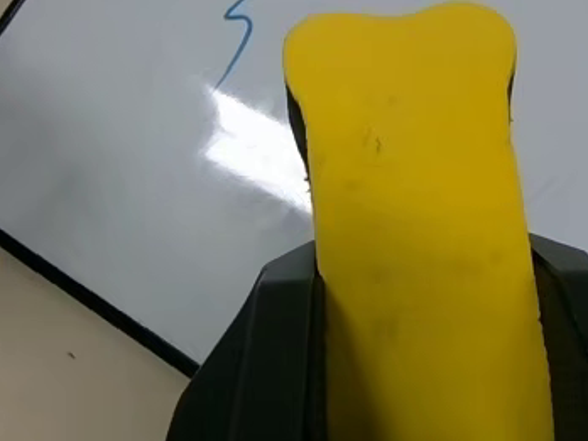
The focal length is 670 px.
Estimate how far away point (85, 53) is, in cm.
23.0
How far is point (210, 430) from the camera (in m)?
0.064
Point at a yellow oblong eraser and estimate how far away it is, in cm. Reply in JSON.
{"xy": [438, 375], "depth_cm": 8.0}
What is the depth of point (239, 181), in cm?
20.7
